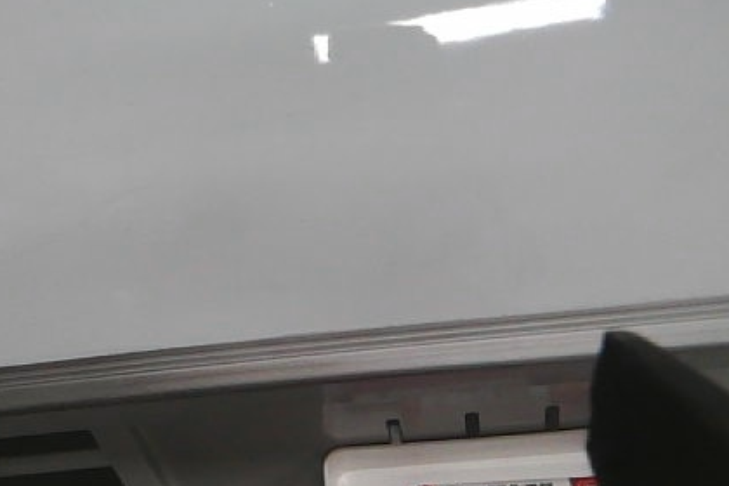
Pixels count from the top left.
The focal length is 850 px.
Q: how far do the fingers have to go forward to get to the white tray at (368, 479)
Measure in cm.
A: 25.9cm
Q: Work out how much the end effector should move sideways and vertically to point at the white tray. Measure in cm.
A: right: 4.2cm, then down: 23.4cm
